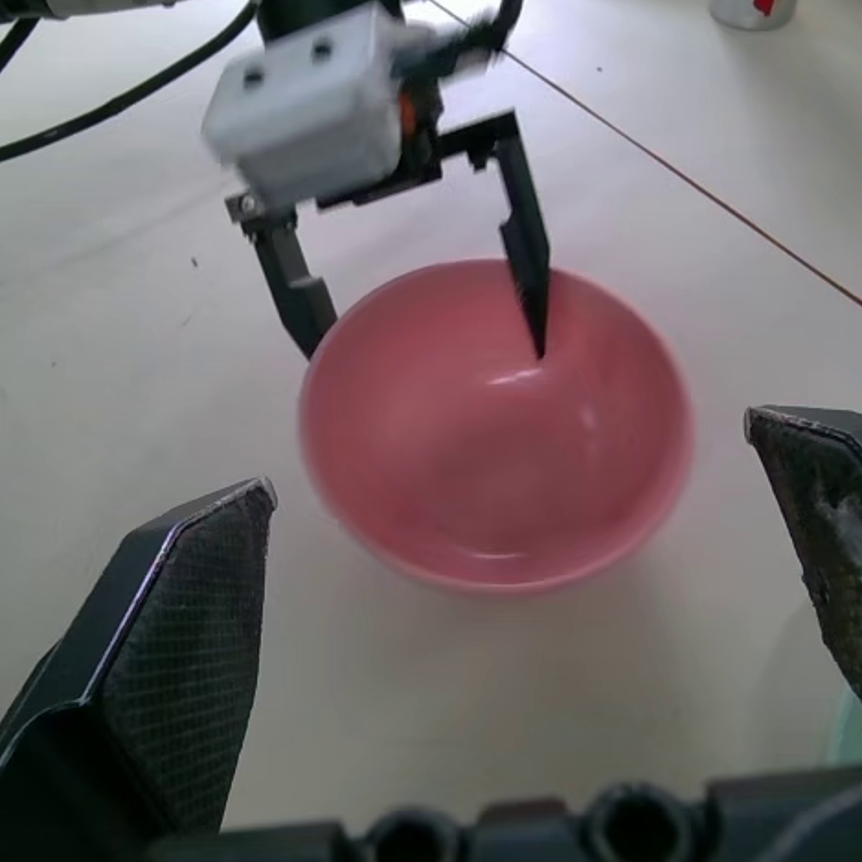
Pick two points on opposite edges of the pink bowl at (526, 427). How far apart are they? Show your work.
Real size ≈ 12.5 cm
Endpoints: (300, 427), (691, 427)
Size in the image = 691 - 300 = 391 px
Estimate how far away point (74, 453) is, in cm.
30.3
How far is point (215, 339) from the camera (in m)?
0.330
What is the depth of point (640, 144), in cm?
38.9
